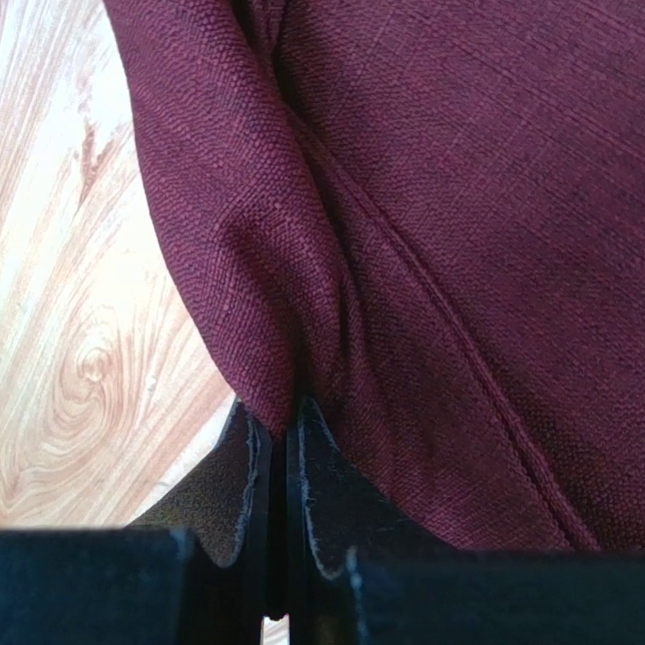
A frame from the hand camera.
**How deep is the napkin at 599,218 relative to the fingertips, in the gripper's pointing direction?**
1.1 cm.

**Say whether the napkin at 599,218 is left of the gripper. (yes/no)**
No.

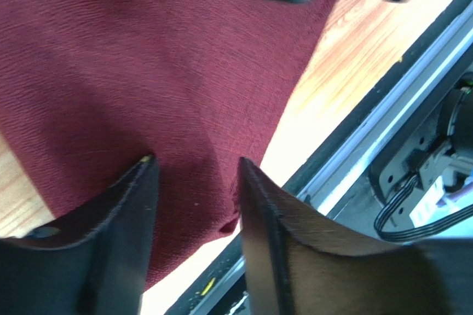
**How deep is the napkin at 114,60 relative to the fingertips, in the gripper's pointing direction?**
2.5 cm.

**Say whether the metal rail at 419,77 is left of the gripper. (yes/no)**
No.

